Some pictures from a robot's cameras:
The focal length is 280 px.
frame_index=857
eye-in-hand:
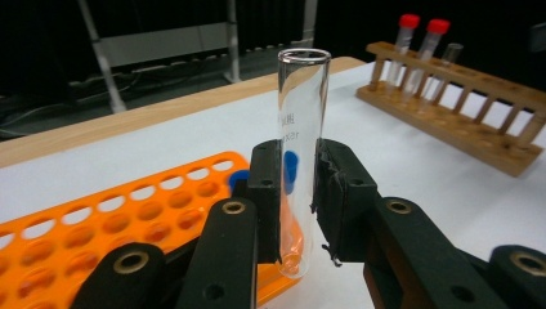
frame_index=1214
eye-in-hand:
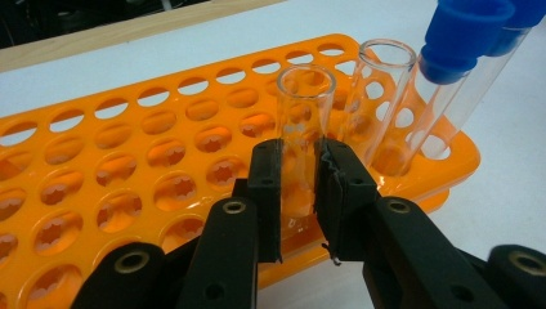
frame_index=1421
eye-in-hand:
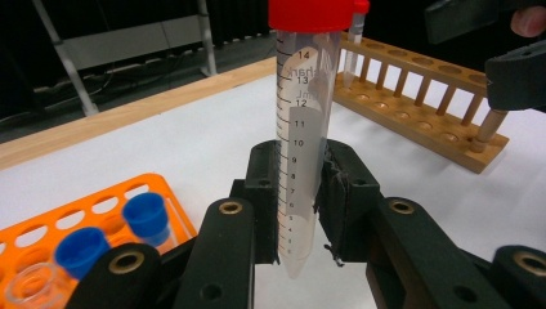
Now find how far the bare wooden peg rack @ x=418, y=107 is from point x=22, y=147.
517 millimetres

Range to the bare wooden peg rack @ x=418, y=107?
364 millimetres

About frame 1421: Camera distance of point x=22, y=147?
358 millimetres

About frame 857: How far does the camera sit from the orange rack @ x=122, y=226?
192 millimetres

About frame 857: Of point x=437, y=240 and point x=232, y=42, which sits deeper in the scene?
point x=232, y=42

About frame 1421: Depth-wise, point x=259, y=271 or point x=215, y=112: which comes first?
point x=259, y=271

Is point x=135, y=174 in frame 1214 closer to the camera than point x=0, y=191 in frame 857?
yes

